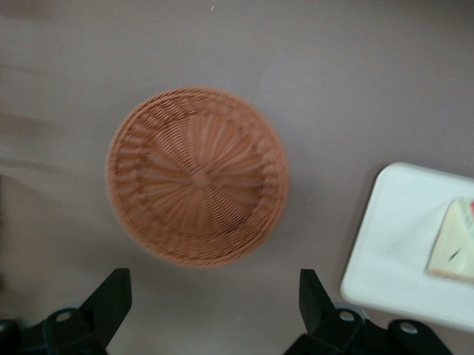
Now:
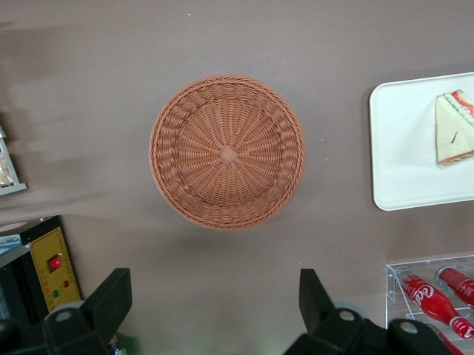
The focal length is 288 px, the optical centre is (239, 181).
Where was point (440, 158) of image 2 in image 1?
[430, 266]
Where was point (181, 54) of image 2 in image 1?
[188, 49]
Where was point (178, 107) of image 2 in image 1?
[161, 108]
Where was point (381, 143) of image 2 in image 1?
[373, 226]
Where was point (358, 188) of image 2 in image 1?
[329, 265]
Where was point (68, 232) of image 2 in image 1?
[2, 196]
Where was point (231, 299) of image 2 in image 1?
[152, 328]
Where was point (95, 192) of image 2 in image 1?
[45, 164]
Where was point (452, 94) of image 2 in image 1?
[470, 204]
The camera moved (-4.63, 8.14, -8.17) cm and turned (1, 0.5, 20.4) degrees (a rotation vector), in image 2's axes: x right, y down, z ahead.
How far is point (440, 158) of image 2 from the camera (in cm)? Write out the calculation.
Same point in image 1: (430, 266)
Lens distortion: small
With the camera's turn undone = (430, 266) rotated by (-1, -0.5, -20.4) degrees = (445, 199)
Shift in y = 199 − 158 = 41 px
Pixels from centre = 199 − 181 = 18 px
Depth = (focal length × move down − pixels from centre × move ahead) / shift = (288 × 8.14 − 18 × (-8.17)) / 41 = (2344.32 − (-147.06)) / 41 = 2491.38 / 41 = 60.8 cm
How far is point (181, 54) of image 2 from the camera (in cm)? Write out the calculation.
Same point in image 1: (188, 49)
Lens distortion: small
With the camera's turn undone = (188, 49) rotated by (-1, -0.5, -20.4) degrees = (144, 81)
Shift in x = 144 − 181 = -37 px
Pixels from centre = 144 − 239 = -95 px
Depth = (focal length × move right − pixels from centre × move ahead) / shift = (288 × (-4.63) − (-95) × (-8.17)) / (-37) = (-1333.44 − 776.15) / (-37) = -2109.59 / (-37) = 57.0 cm
